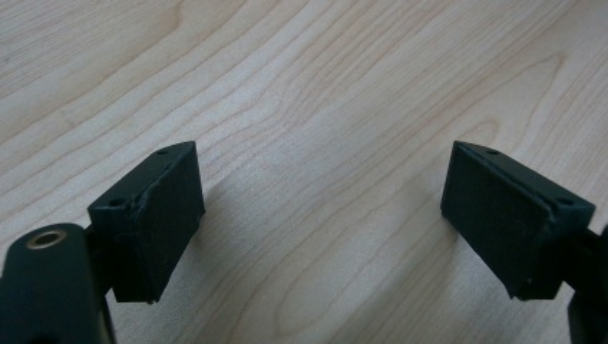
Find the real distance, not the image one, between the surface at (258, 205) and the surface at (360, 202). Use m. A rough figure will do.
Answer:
That's roughly 0.03 m.
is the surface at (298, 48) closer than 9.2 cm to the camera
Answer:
No
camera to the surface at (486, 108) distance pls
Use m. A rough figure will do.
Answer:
The surface at (486, 108) sits about 0.12 m away.
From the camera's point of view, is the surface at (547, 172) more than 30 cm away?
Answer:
No
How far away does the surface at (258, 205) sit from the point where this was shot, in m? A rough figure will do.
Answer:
It's about 0.11 m away.
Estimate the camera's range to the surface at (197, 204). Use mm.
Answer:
Looks like 91 mm.
